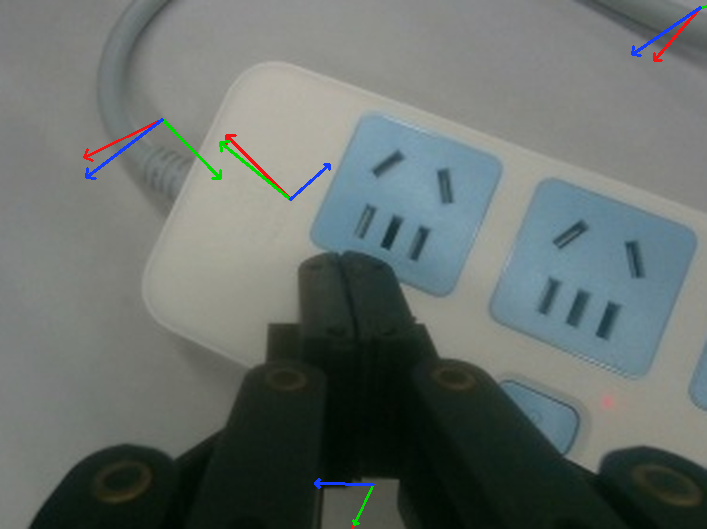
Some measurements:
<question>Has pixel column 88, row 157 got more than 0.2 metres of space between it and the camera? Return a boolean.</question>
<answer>false</answer>
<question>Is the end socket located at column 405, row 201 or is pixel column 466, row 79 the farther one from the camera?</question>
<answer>pixel column 466, row 79</answer>
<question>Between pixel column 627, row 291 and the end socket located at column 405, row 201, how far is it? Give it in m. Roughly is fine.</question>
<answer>0.05 metres</answer>
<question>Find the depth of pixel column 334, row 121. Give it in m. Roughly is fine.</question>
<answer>0.12 metres</answer>
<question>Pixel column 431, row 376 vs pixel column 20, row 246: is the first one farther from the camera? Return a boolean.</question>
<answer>false</answer>
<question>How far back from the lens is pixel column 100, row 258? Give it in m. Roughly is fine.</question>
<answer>0.15 metres</answer>
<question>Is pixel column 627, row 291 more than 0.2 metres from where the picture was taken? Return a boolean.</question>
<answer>false</answer>
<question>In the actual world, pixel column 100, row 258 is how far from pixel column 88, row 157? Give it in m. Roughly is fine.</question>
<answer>0.03 metres</answer>
